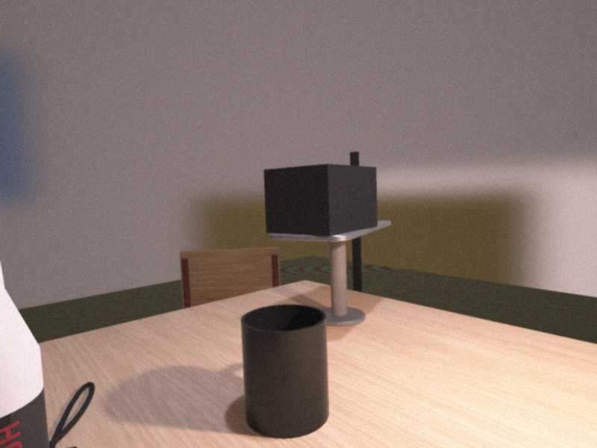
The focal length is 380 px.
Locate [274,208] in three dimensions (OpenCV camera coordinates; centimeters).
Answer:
(-3.6, -2.3, 58.5)

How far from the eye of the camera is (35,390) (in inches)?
8.58

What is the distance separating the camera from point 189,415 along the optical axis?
1.300 ft

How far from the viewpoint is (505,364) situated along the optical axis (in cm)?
48.4

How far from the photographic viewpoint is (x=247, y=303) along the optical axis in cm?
79.8

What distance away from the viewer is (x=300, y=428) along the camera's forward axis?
0.354m

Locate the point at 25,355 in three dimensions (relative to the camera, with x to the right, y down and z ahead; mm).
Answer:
(-152, 73, 212)

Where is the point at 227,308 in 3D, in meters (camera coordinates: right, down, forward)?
(-0.143, 0.170, 0.766)

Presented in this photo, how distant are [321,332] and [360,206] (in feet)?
0.907

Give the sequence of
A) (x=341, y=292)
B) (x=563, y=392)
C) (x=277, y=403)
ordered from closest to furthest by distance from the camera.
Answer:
(x=277, y=403), (x=563, y=392), (x=341, y=292)

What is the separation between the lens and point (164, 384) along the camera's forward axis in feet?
1.525

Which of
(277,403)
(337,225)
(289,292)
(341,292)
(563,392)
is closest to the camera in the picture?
(277,403)

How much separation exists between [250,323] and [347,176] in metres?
0.266

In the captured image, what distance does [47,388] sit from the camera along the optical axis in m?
0.464

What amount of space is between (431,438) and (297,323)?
168 mm

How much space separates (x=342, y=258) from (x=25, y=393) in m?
0.508

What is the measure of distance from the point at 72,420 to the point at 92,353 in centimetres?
19.8

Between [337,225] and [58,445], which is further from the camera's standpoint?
[337,225]

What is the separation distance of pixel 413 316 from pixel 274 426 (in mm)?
400

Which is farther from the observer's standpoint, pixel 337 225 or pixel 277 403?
pixel 337 225

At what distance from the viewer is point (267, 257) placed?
163.1cm

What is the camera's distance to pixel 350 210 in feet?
1.874

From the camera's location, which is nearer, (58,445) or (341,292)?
(58,445)
